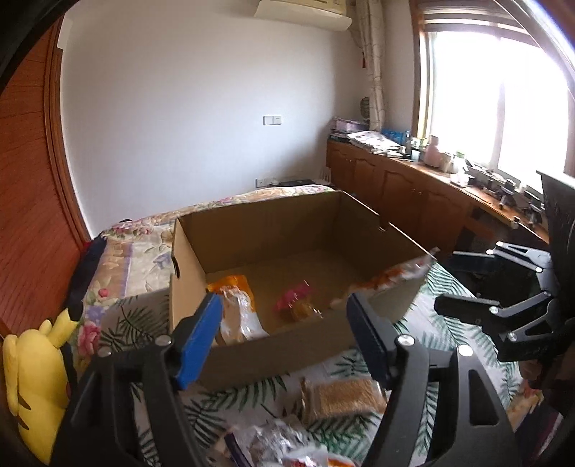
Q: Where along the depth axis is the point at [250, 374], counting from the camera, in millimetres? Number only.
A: 205
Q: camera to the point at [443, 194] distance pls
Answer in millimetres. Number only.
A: 1098
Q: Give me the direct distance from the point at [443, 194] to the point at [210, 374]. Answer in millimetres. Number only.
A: 1457
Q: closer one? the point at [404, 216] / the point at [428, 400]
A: point at [428, 400]
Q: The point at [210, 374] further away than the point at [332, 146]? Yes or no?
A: no
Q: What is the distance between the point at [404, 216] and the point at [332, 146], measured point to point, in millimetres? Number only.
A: 1043
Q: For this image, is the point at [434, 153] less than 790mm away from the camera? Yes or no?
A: no
